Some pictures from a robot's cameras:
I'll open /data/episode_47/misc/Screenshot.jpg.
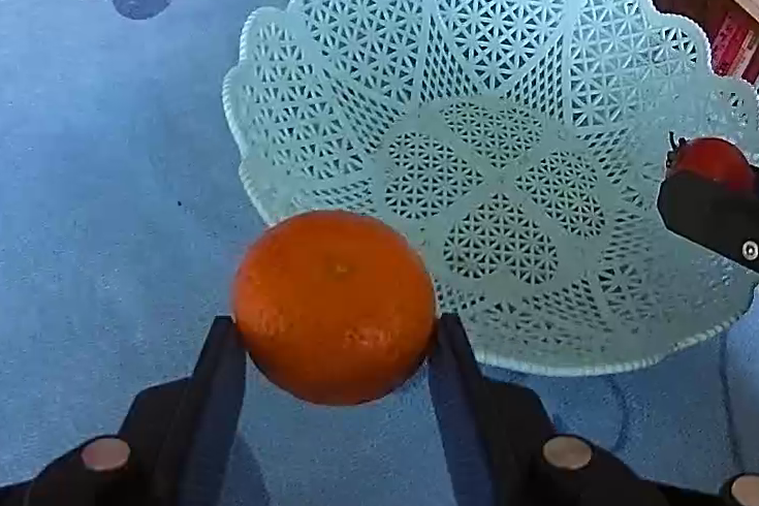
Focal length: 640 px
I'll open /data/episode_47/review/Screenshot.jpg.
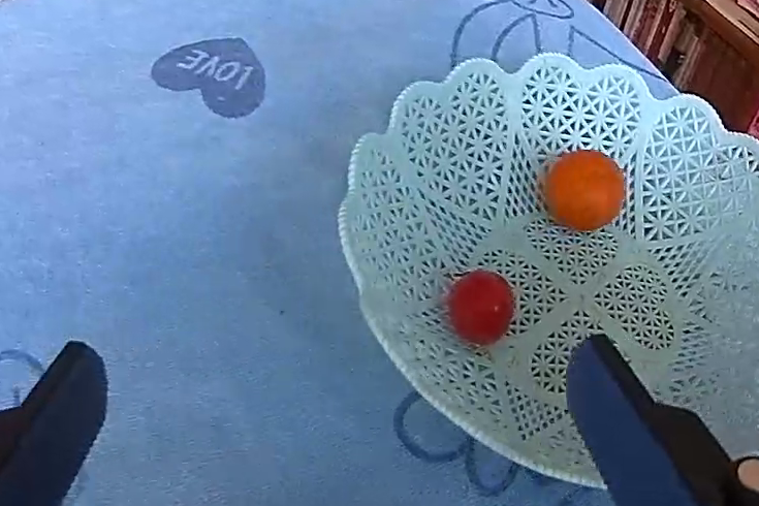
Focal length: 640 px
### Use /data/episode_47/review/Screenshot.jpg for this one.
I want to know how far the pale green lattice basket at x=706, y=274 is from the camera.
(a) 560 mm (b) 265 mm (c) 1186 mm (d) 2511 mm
b

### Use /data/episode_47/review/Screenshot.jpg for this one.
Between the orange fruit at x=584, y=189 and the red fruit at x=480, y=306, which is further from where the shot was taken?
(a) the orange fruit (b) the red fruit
a

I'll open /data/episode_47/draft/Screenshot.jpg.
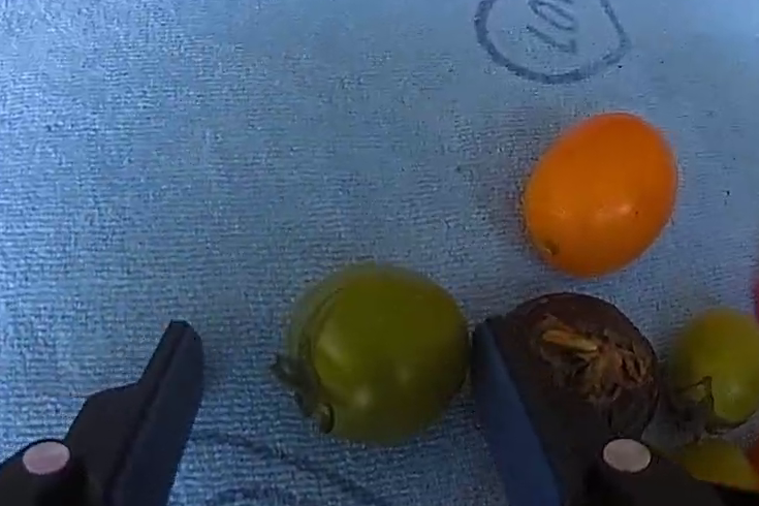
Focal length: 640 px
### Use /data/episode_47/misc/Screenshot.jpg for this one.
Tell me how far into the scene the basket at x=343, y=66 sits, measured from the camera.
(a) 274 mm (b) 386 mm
a

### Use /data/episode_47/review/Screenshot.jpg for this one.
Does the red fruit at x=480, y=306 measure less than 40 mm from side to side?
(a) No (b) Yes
b

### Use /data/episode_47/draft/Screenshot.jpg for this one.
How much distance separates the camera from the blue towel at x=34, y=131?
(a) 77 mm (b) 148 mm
b

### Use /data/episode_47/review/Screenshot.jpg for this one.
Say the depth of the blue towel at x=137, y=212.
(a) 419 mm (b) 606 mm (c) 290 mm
c

